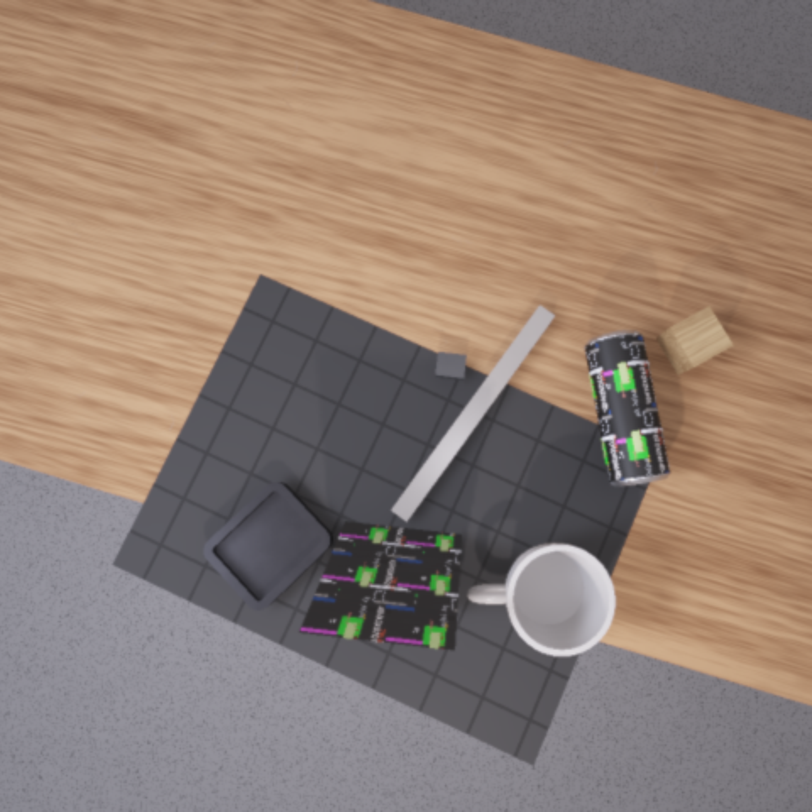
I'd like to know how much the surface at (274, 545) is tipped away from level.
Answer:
0 deg
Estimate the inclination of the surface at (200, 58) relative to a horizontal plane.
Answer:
0 deg
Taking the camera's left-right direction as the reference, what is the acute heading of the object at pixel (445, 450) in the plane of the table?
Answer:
54 deg
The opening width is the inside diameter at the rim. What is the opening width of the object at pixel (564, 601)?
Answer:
3 inches
